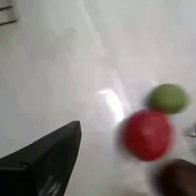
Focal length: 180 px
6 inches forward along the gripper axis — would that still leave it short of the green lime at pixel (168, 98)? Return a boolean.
False
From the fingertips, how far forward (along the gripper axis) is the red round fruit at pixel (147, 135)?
3.2 inches in the pointing direction.
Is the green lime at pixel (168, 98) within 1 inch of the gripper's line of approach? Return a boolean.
False
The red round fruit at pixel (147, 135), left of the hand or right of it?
That's right.
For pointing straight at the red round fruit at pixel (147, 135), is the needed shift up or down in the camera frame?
I'd say down.
